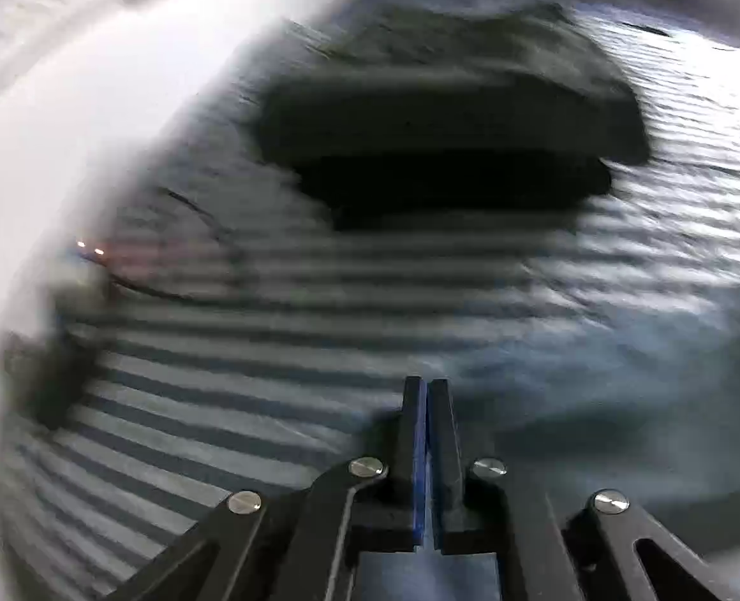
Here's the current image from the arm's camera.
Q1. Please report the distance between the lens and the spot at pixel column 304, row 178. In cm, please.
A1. 26.5 cm

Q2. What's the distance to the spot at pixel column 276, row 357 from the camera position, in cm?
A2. 23.1 cm

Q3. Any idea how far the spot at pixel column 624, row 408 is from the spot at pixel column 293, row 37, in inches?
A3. 29.7 in

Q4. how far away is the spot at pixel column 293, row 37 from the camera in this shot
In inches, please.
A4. 23.9 in

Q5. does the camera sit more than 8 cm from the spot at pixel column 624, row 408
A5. yes

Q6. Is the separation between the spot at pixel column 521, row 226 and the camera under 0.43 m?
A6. yes

